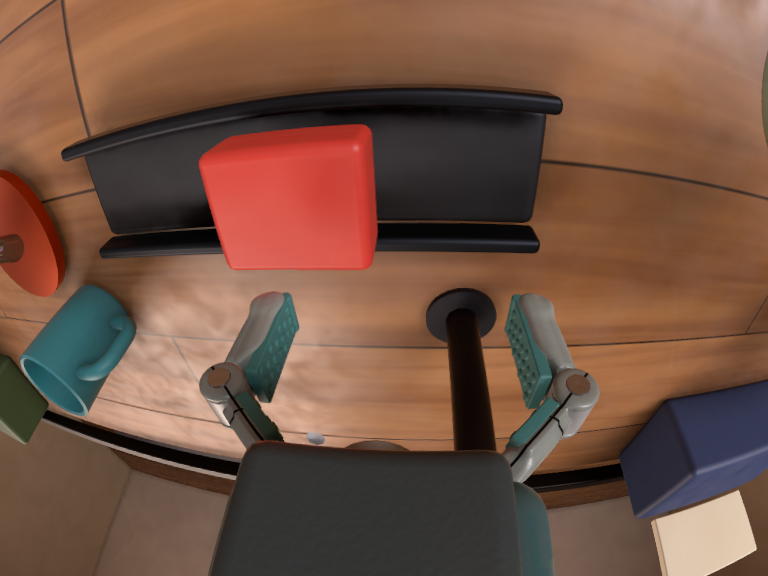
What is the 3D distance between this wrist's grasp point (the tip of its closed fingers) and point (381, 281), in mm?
95

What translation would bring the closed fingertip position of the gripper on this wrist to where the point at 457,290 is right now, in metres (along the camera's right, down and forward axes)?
(0.037, -0.006, 0.092)

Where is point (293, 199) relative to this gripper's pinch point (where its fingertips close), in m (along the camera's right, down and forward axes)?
(-0.036, -0.037, -0.001)

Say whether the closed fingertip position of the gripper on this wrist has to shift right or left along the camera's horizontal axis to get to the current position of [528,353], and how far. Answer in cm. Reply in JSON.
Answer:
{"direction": "right", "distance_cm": 3.4}

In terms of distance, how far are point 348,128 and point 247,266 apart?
0.065 meters

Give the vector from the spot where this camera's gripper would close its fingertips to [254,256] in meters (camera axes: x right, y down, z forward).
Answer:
(-0.055, -0.019, 0.015)

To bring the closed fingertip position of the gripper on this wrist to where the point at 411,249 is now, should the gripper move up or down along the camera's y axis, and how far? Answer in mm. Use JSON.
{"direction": "up", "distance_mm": 24}

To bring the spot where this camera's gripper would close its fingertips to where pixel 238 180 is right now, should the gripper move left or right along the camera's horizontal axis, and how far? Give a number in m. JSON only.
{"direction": "left", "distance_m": 0.055}

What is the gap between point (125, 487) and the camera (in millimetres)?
3276

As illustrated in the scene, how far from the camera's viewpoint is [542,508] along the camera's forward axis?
0.050 metres

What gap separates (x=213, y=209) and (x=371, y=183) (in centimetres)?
5.9

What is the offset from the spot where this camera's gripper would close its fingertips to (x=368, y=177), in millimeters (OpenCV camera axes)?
(-11, -44, -1)

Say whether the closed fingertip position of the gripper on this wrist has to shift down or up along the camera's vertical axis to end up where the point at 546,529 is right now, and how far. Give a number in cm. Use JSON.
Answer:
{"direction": "down", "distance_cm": 3.2}

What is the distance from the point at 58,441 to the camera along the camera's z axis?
2.422 meters

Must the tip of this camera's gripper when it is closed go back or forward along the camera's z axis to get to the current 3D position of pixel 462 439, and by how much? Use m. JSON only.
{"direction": "forward", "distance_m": 0.032}

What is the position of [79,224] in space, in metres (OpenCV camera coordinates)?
(-0.218, -0.045, 0.199)

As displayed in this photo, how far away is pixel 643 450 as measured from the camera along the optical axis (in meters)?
0.295

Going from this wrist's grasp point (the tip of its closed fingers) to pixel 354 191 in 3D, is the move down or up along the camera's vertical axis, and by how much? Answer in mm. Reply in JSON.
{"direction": "up", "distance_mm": 38}

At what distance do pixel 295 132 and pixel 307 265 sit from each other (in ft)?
0.162

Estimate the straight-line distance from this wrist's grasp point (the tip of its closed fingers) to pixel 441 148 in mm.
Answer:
77
